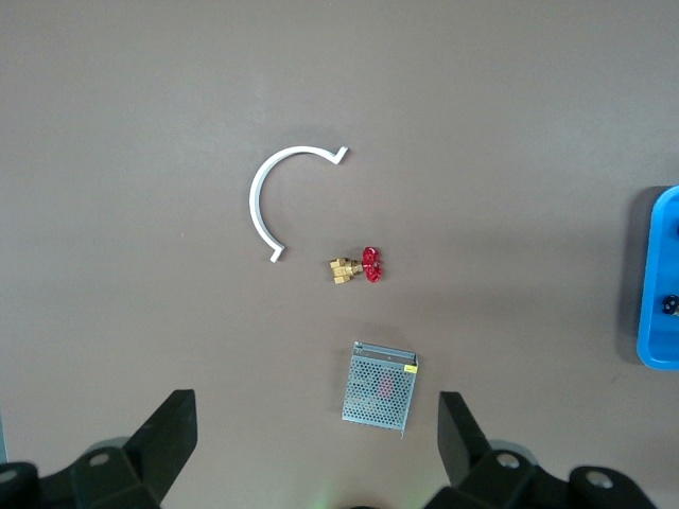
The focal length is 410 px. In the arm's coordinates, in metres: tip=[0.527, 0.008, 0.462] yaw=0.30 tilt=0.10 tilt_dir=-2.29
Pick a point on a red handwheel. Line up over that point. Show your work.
Red handwheel: at (371, 255)
Where the gripper would land: (362, 259)
Gap right in the picture ~ 0.013 m
Gap up in the picture ~ 0.007 m
Picture right, in the arm's axes = (cos(yaw), sin(yaw)) = (cos(0.30), sin(0.30)) = (0.955, 0.296)
Picture up, in the arm's axes = (-sin(yaw), cos(yaw)) = (-0.296, 0.955)
Move = gap right * picture right + gap up * picture up = 0.013 * (0.955, 0.296) + 0.007 * (-0.296, 0.955) = (0.010, 0.011) m
Target = tip + move = (0.527, 0.008) + (0.010, 0.011) = (0.537, 0.019) m
Distance to move = sqrt(0.010**2 + 0.011**2) = 0.015 m
Lined up already (within 0.02 m)? 0.015 < 0.02, so yes
